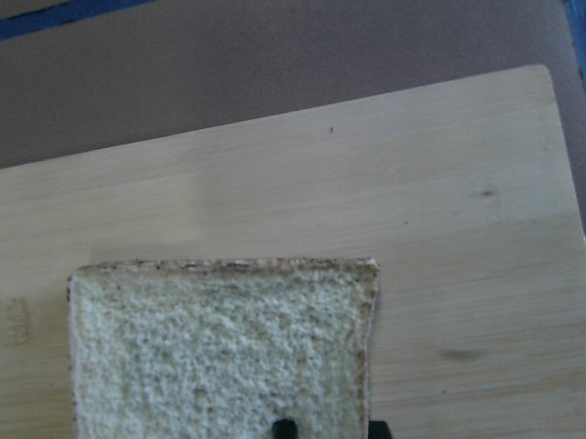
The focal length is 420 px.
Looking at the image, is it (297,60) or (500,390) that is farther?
(297,60)

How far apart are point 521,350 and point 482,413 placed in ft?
0.087

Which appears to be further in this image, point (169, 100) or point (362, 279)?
point (169, 100)

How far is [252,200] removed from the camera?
16.3cm

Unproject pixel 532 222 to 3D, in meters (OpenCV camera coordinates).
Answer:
(0.086, 0.002, 0.153)

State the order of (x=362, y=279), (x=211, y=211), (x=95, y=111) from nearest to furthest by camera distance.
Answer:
(x=362, y=279) < (x=211, y=211) < (x=95, y=111)

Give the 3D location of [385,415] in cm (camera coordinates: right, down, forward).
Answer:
(3.3, 7.2, 15.4)

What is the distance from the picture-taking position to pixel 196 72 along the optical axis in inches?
7.17

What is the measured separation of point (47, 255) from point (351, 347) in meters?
0.125

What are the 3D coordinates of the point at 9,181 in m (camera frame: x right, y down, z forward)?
(-0.118, -0.015, 0.175)

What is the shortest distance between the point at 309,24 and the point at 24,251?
150 mm

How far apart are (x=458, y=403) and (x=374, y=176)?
0.288 feet

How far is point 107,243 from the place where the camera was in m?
0.168

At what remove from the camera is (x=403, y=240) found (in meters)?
0.156

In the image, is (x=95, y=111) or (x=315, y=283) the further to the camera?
(x=95, y=111)

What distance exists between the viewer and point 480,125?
0.514 feet

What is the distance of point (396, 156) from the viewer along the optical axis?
0.521 ft

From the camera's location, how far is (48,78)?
0.189 meters

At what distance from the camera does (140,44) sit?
0.186m

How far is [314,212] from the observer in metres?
0.160

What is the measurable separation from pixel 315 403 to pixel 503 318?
7.3 centimetres

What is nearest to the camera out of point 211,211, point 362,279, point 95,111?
point 362,279

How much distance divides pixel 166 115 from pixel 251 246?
0.231 feet
